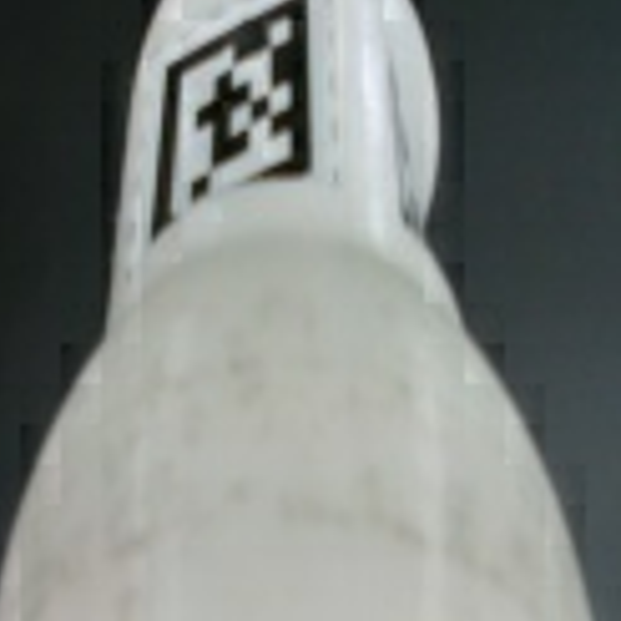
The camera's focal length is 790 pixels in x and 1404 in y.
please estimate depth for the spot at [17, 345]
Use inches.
8.3

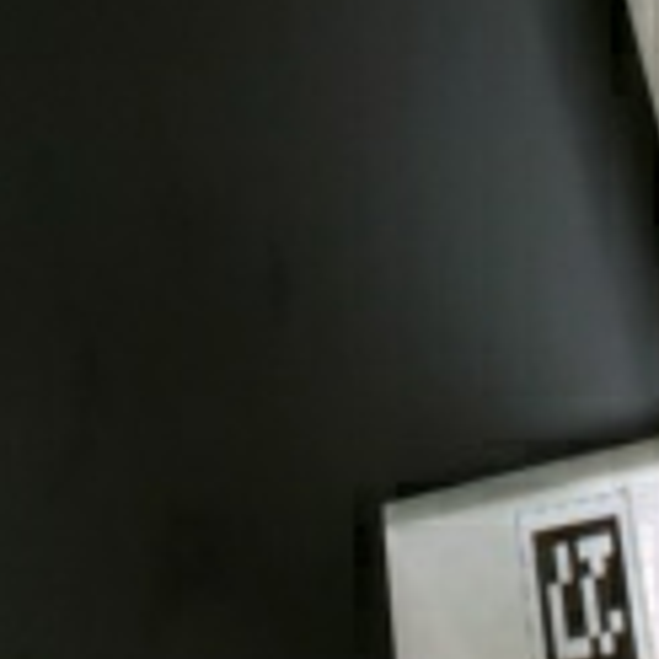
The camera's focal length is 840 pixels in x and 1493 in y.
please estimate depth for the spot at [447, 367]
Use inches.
7.8

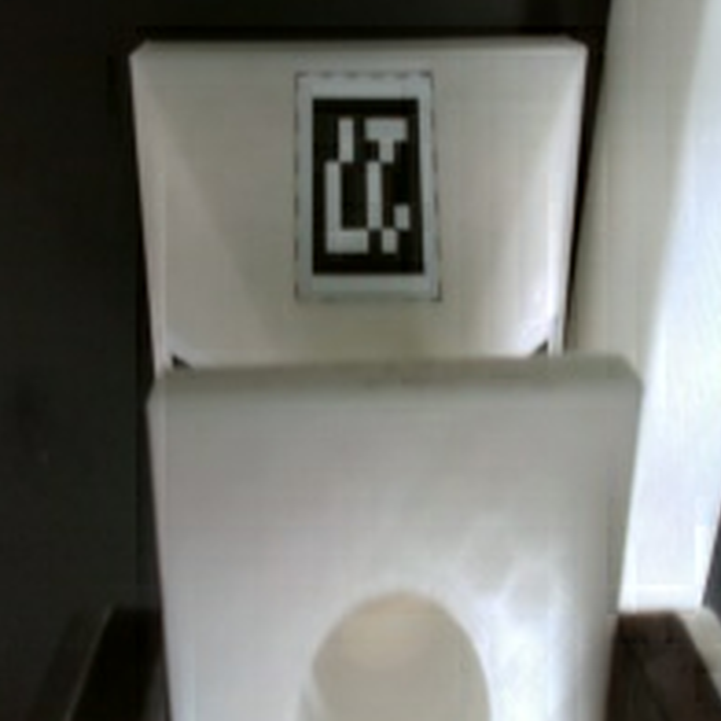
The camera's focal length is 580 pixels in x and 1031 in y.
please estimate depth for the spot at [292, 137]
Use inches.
3.6

